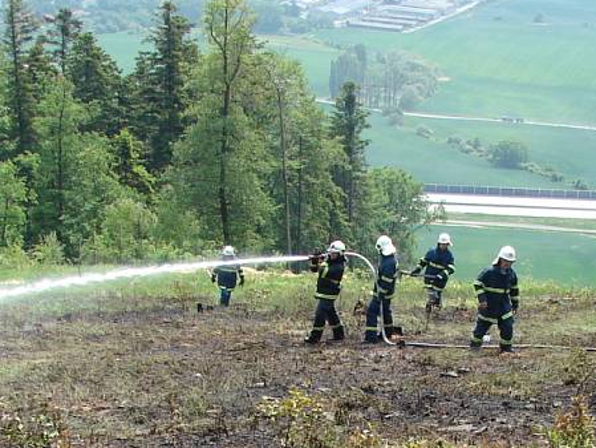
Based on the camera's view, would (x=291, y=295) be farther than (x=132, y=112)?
No

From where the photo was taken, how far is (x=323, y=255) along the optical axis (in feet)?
55.5

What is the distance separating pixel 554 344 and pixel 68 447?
9.46 metres

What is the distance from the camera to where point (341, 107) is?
62.9 m

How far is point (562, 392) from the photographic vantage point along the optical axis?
1302 cm

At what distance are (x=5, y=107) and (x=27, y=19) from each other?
6148mm

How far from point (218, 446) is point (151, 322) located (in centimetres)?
941

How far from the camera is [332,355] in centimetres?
1589

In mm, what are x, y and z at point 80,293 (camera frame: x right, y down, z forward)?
(-5445, 1721, 24334)

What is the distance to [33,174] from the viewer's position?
5181cm

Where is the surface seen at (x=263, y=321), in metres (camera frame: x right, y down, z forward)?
(-0.70, 1.97, 19.86)

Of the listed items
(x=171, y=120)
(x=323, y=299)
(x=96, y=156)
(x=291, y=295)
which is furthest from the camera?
(x=171, y=120)

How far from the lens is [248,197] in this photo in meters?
42.3

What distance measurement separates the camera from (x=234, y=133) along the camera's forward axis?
137 feet

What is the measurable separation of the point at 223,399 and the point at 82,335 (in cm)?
642

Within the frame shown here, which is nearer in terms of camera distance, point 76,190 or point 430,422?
point 430,422

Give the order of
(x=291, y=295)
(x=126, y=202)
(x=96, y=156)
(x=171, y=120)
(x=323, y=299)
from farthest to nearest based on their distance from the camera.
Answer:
(x=171, y=120) > (x=96, y=156) > (x=126, y=202) > (x=291, y=295) > (x=323, y=299)

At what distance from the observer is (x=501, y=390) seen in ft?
43.5

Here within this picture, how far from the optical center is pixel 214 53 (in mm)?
42048

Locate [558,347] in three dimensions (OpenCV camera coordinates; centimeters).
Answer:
(426, 203, 1622)

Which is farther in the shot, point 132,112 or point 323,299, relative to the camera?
point 132,112

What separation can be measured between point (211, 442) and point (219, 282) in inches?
404

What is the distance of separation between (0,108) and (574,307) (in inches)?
1556
